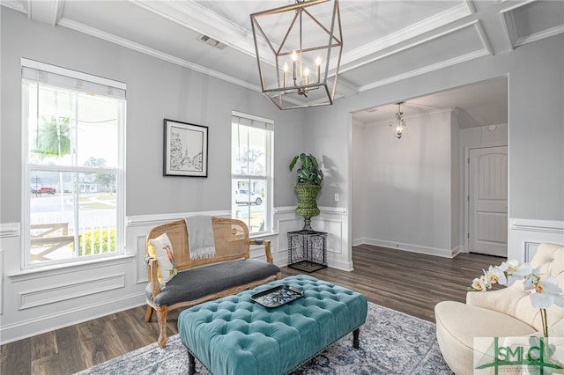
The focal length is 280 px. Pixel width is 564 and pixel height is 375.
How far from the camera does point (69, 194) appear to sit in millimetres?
2709

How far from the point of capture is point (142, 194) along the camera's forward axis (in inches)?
122

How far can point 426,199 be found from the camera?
567 cm

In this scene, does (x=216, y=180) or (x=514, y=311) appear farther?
(x=216, y=180)

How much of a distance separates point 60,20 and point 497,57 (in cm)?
446

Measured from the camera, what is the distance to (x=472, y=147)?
5.86 m

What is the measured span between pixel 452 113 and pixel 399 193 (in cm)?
186

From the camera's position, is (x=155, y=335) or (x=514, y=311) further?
(x=155, y=335)

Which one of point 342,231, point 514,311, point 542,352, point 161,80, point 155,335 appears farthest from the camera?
point 342,231

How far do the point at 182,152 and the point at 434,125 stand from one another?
480cm

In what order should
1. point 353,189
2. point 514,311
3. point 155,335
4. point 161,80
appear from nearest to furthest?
point 514,311 → point 155,335 → point 161,80 → point 353,189

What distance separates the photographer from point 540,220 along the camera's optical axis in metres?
2.72

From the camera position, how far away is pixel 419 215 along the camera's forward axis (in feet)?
18.9

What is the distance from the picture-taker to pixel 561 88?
2656 mm

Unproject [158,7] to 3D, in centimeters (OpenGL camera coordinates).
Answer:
(-105, 153, -236)

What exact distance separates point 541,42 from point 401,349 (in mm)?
3255

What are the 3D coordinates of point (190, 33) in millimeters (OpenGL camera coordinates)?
(-924, 1567, -2812)

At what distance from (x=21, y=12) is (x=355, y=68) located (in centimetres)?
341

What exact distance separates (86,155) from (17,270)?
45.8 inches

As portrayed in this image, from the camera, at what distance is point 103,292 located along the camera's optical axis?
111 inches

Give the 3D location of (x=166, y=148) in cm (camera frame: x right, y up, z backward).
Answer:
(-134, 46, -324)

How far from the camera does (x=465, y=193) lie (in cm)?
591

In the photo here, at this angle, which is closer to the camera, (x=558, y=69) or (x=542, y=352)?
(x=542, y=352)
